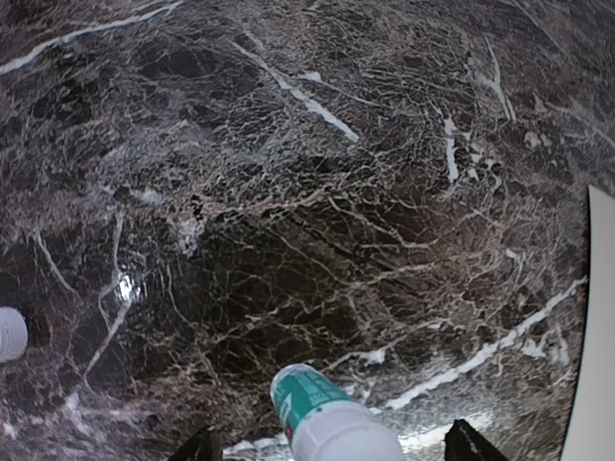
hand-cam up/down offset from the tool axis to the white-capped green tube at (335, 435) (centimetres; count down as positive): -2.5
